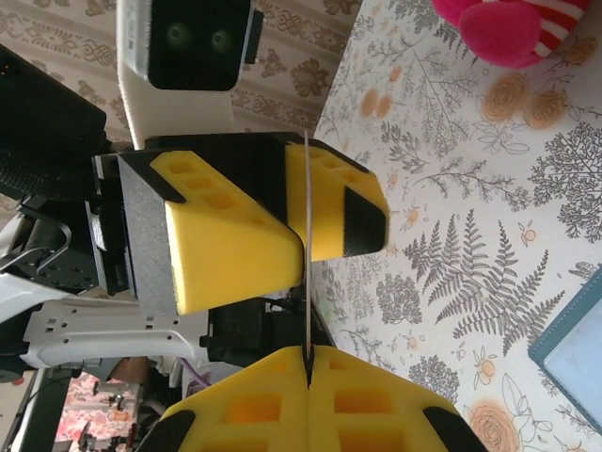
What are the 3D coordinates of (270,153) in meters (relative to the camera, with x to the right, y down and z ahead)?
(-0.015, -0.033, 0.168)

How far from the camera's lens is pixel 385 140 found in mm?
436

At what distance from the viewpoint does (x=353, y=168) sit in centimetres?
15.5

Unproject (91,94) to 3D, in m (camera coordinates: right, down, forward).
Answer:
(-0.334, -0.206, 0.572)

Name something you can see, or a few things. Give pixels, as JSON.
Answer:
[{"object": "thin edge-on card", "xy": [308, 292]}]

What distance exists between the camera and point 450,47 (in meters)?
0.360

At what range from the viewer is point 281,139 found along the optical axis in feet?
0.543

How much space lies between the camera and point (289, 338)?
1.543 ft

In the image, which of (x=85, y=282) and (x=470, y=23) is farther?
(x=85, y=282)

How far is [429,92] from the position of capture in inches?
14.81

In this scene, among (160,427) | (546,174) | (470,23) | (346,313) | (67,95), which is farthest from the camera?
(346,313)

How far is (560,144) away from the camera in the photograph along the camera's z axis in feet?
0.801

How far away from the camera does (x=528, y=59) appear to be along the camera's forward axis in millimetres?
237

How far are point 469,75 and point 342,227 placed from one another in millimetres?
270

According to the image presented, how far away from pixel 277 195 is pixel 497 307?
19.6 cm

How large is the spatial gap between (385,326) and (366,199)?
27.8cm

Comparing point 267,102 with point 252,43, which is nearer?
point 252,43

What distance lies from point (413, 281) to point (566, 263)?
5.52 inches
